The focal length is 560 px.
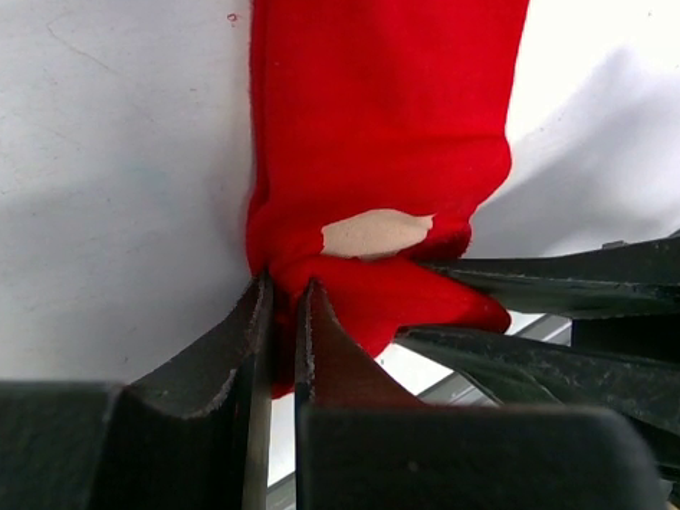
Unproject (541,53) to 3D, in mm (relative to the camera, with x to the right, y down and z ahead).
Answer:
(65, -65, 180)

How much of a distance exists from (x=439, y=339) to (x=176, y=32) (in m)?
0.107

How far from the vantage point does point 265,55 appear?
11.8 centimetres

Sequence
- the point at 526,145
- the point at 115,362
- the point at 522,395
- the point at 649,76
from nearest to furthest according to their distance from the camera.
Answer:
1. the point at 115,362
2. the point at 522,395
3. the point at 526,145
4. the point at 649,76

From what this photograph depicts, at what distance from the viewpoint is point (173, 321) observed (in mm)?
140

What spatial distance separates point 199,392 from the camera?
0.075 metres

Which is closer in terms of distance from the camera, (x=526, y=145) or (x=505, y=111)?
(x=505, y=111)

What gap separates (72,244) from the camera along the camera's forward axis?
0.373ft

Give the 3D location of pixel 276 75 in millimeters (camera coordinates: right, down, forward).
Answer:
(-14, -40, 122)

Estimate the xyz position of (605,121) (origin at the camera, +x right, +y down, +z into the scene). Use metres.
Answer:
(0.107, -0.054, 0.228)

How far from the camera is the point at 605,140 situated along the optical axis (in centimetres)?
23.5

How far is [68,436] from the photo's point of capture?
32 mm

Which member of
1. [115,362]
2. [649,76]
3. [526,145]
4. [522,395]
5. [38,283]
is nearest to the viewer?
[38,283]

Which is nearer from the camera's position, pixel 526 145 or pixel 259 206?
pixel 259 206

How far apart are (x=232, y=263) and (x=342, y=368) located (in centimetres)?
6.3

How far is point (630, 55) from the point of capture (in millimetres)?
215

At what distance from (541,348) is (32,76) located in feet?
0.451

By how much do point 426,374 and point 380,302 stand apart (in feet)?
0.279

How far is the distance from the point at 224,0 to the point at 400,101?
0.053 meters

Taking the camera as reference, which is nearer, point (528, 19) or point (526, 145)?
point (528, 19)

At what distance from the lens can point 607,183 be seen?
0.254m

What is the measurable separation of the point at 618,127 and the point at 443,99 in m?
0.123

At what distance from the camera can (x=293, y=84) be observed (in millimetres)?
125
